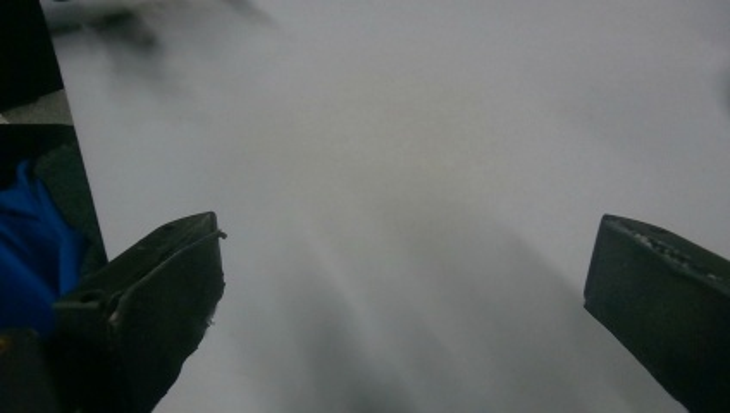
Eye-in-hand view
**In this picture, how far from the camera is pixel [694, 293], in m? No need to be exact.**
0.06 m

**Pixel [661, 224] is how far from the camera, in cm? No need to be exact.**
17 cm

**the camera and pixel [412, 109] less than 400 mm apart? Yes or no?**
Yes

